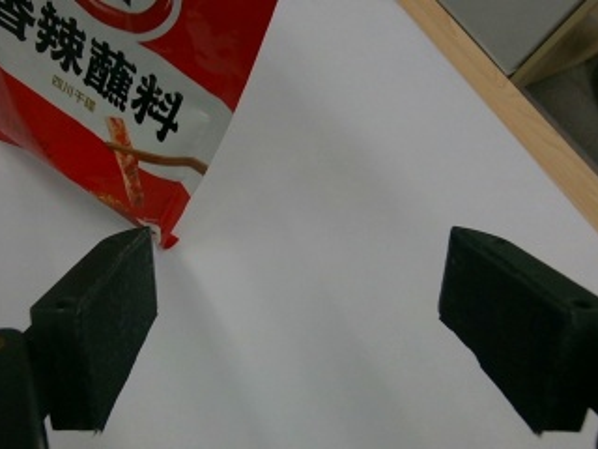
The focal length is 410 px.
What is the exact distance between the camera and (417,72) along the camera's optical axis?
1.300ft

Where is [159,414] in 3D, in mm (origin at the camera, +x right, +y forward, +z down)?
(-73, 208, 100)

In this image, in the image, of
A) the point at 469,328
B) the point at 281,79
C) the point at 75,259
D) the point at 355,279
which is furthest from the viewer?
the point at 281,79

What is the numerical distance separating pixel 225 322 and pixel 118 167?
0.11 meters

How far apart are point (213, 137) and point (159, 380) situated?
5.26 inches

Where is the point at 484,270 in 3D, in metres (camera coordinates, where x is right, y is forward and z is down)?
(0.039, 0.088, 0.010)

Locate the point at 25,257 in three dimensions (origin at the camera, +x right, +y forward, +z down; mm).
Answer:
(-158, 220, 19)

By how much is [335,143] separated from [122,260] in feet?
0.87

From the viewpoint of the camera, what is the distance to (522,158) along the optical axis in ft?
1.25

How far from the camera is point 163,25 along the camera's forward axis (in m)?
0.16

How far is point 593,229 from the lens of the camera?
1.201 ft

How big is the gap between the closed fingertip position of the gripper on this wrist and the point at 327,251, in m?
0.17

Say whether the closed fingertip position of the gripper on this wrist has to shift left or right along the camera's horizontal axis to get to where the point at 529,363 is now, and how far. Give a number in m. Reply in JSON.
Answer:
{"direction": "right", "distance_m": 0.043}

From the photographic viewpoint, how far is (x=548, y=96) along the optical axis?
1527mm

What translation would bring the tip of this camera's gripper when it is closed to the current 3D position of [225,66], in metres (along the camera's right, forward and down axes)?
(-0.030, 0.053, -0.072)

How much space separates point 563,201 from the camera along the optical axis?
14.63 inches

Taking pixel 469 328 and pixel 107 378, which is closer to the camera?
pixel 107 378

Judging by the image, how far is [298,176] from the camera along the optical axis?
0.30 m

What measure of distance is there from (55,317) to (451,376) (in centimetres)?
26.0

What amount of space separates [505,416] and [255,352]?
0.16m

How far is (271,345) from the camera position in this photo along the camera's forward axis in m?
0.24

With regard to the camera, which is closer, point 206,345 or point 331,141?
point 206,345

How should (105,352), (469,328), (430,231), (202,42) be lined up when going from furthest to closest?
(430,231), (202,42), (469,328), (105,352)

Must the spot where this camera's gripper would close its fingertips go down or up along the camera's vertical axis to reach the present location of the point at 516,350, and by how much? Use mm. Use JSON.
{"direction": "down", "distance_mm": 18}

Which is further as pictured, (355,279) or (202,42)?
(355,279)

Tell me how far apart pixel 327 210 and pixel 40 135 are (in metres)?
0.19

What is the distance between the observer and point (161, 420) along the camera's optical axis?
8.14 inches
